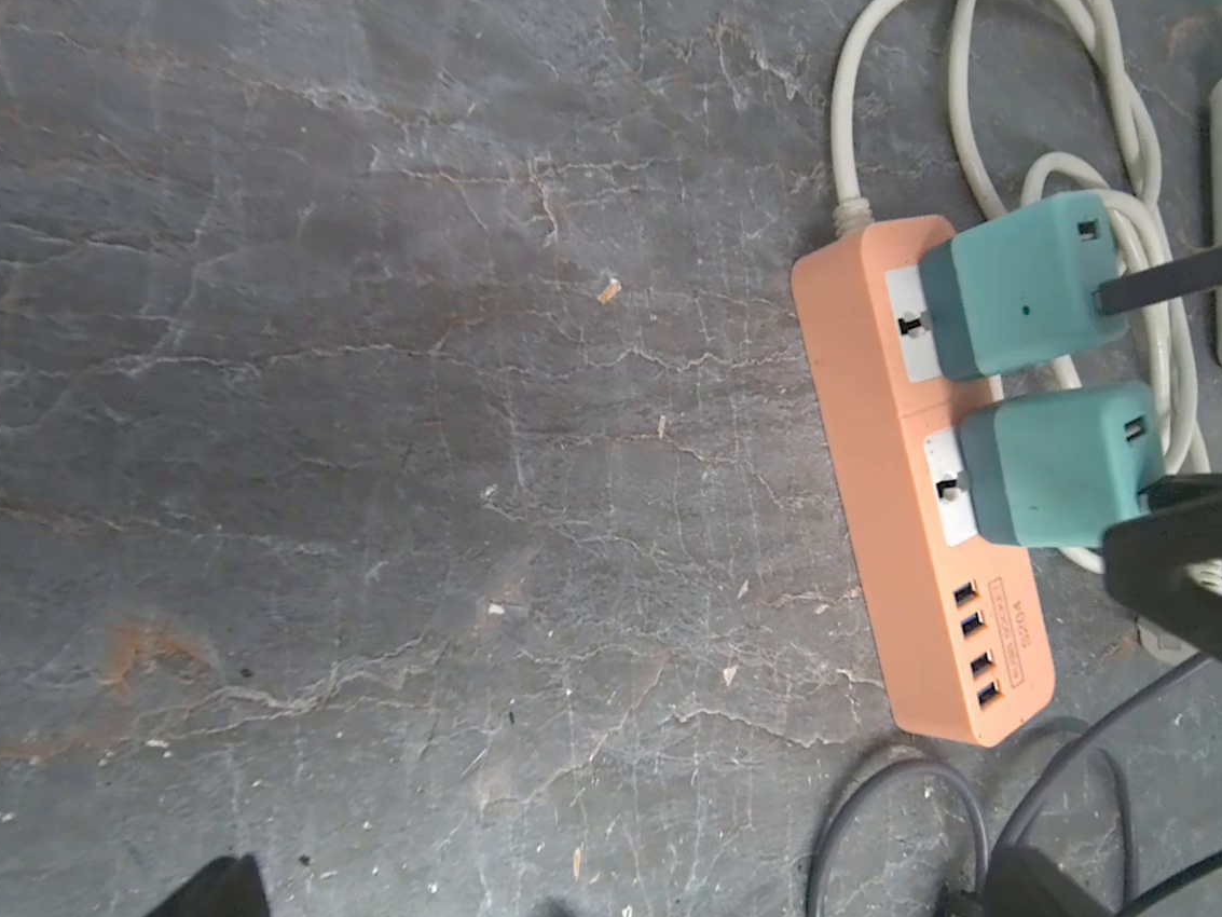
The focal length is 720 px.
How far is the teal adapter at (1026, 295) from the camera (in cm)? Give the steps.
Physical size ≈ 4.1 cm
Edges: (1002, 217), (1046, 361)
Apparent size = √((1046 − 1002)² + (361 − 217)²) = 151 px
Distance = focal length × physical size ÷ apparent size = 720 × 4.1 ÷ 151 = 19.5 cm
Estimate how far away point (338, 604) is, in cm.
16.5
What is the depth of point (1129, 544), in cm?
15.0
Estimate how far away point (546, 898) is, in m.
0.184
